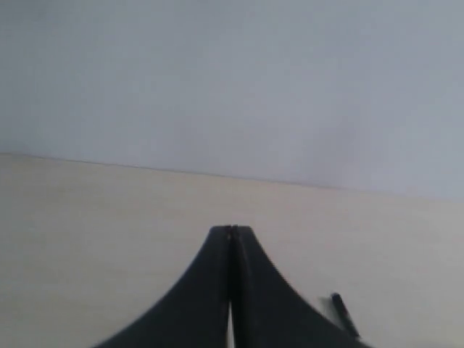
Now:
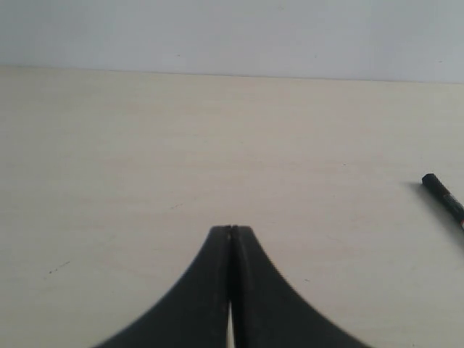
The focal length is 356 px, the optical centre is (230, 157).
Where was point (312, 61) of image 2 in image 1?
[272, 175]
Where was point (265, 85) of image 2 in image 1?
[233, 193]
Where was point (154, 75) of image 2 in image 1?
[144, 175]
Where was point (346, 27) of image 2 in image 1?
[299, 154]
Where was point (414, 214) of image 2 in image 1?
hidden
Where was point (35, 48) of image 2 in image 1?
[48, 147]
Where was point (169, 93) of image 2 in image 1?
[156, 196]
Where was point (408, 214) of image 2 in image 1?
hidden
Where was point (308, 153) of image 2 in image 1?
hidden
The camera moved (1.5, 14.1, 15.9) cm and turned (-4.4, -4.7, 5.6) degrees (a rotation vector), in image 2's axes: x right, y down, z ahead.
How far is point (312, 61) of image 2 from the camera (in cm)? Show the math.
In image 1: (272, 175)
Lens distortion: small
Without the rotation = (272, 175) rotated by (4.4, 4.7, -5.6) degrees = (302, 142)
Shift in y = 142 - 61 = 81 px
Pixels from centre = 142 - 157 = -15 px
Depth = (focal length × move down - pixels from centre × move ahead) / shift = (356 × 14.1 - (-15) × 15.9) / 81 = (5019.6 - (-238.5)) / 81 = 5258.1 / 81 = 64.9 cm
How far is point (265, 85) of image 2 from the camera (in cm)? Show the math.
In image 1: (233, 193)
Lens distortion: small
Without the rotation = (233, 193) rotated by (4.4, 4.7, -5.6) degrees = (264, 164)
Shift in y = 164 - 85 = 79 px
Pixels from centre = 164 - 157 = 7 px
Depth = (focal length × move down - pixels from centre × move ahead) / shift = (356 × 14.1 - 7 × 15.9) / 79 = (5019.6 - 111.3) / 79 = 4908.3 / 79 = 62.1 cm
